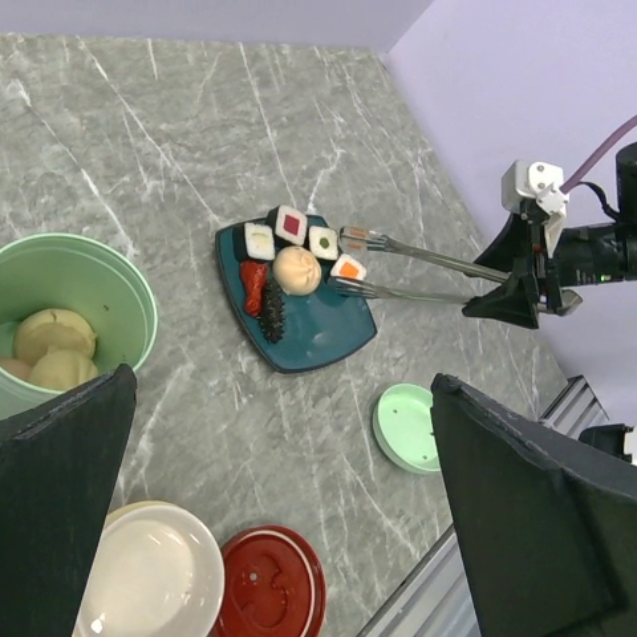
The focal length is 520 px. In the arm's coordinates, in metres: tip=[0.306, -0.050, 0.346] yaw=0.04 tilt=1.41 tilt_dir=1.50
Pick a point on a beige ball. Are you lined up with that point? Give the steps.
Beige ball: at (55, 328)
Spot straight below the gripper: (63, 515)
Gap right in the picture ≈ -0.044 m
Gap up in the picture ≈ 0.120 m
Picture right, in the arm's axes = (cos(yaw), sin(yaw)) = (cos(0.04), sin(0.04)) = (0.999, 0.040)
Picture up, in the arm's axes = (-sin(yaw), cos(yaw)) = (-0.040, 0.999)
Move = gap right × picture right + gap up × picture up = -0.044 × (0.999, 0.040) + 0.120 × (-0.040, 0.999) = (-0.049, 0.118) m
New position = tip + move = (0.306, -0.050) + (-0.049, 0.118) = (0.257, 0.068) m
Length of the move = √((-0.049)² + 0.118²) = 0.128 m
Lined up (within 0.02 m)? 0.128 ≥ 0.02, so no
